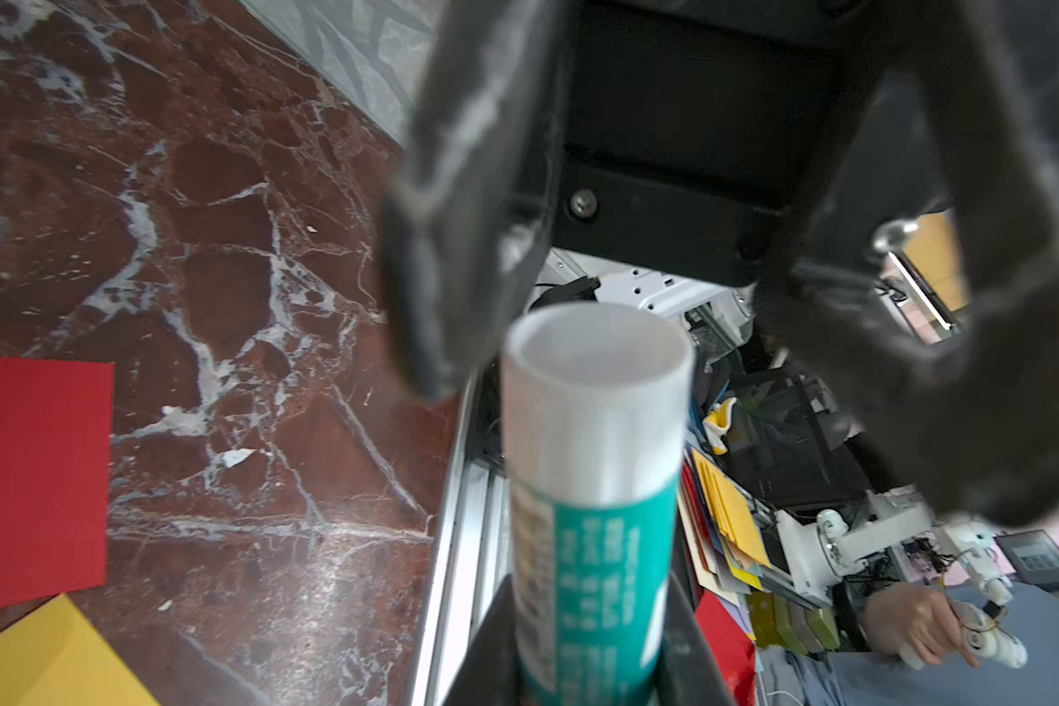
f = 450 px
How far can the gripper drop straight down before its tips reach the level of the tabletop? I'd estimate 0.26 m.
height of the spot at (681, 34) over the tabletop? It's 0.33 m up.
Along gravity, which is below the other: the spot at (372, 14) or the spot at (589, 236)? It's the spot at (372, 14).
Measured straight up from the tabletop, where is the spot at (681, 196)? Its height is 0.31 m.
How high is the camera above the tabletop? The camera is at 0.33 m.
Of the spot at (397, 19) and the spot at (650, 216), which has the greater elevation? It's the spot at (650, 216).
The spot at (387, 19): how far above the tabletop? It's 0.06 m up.
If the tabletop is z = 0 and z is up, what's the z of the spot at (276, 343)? It's 0.00 m up.
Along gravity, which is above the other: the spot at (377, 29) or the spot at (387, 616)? It's the spot at (377, 29).
